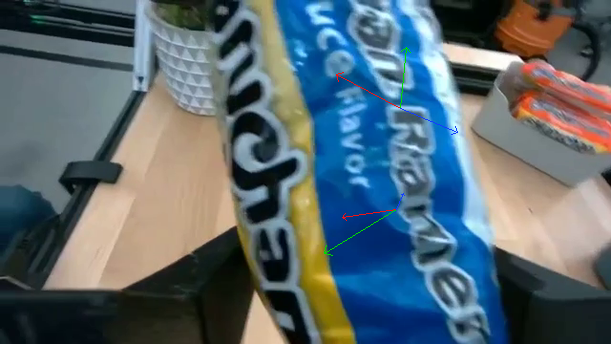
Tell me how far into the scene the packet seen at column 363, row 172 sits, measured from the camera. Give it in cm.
5.7 centimeters.
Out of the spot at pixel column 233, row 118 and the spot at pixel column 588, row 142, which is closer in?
The spot at pixel column 233, row 118.
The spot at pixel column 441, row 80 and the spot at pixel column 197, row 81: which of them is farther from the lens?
The spot at pixel column 197, row 81.
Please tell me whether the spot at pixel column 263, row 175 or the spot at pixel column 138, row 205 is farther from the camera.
The spot at pixel column 138, row 205.
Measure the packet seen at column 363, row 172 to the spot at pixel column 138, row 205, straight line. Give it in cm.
34.2 centimeters.
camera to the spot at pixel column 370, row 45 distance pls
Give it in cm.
6.2 centimeters.
